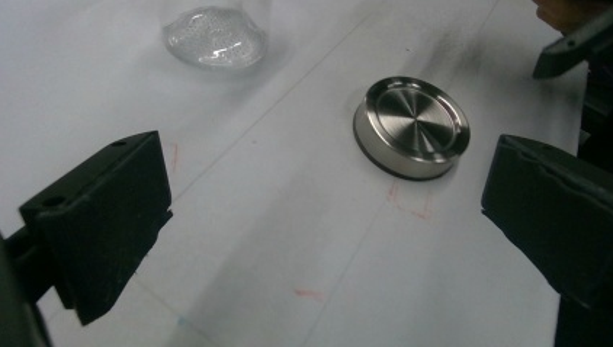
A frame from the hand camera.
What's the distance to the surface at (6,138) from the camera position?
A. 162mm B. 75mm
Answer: A. 162mm
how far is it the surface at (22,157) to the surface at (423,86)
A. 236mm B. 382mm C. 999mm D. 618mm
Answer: A. 236mm
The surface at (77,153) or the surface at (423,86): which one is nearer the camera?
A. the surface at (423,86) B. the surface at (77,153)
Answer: B. the surface at (77,153)
